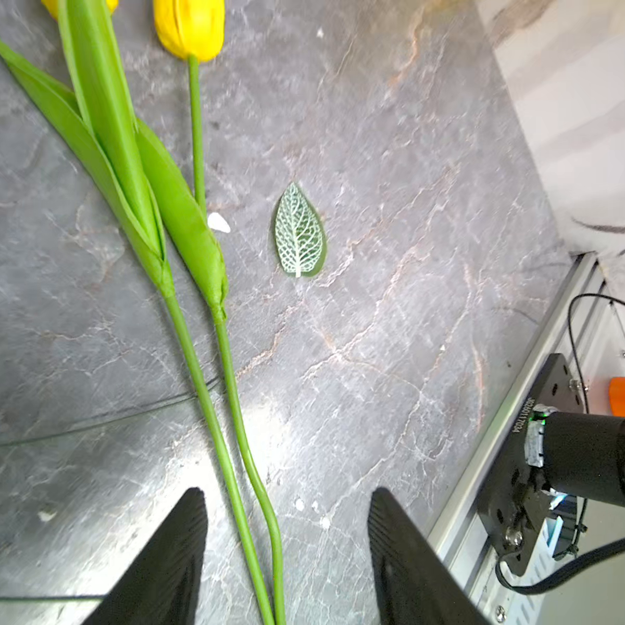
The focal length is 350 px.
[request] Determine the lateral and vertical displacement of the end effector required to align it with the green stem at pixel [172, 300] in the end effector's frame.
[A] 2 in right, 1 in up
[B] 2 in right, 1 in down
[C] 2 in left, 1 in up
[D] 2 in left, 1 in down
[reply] C
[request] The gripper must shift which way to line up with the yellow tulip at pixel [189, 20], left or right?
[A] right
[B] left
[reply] B
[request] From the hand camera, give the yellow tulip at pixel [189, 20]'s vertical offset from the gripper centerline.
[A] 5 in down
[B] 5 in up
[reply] B
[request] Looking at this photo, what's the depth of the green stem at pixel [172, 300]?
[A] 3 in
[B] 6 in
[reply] B
